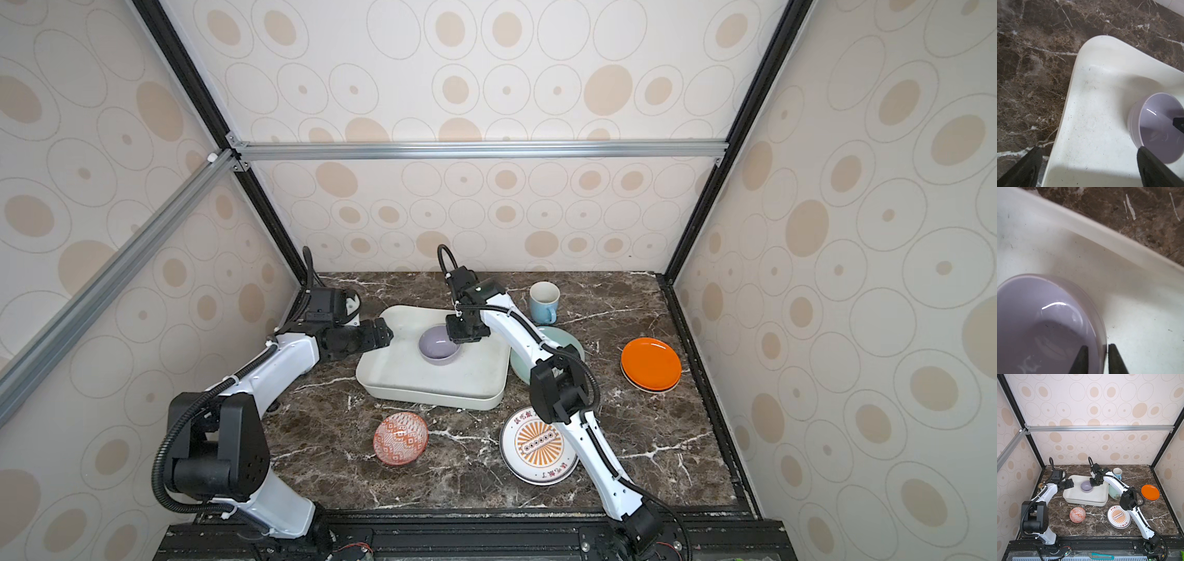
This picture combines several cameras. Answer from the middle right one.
how much further forward from the jaw tips to the lavender bowl at (1033, 326)
[millimeters] A rough figure will do.
It's 37 mm.
Which direction, left or right, aligns the end effector with the lavender bowl at (1033, 326)?
For the lavender bowl at (1033, 326), it's left.
How far does the TCP still need to travel forward to reach the level of the plastic bin at (1165, 322) (millimeters)? A rough figure will do.
Looks like 32 mm.
Relative to the gripper, how far over to the left or right is the plastic bin at (1165, 322) (millimeters)? A rough figure will do.
It comes to 74 mm to the right.
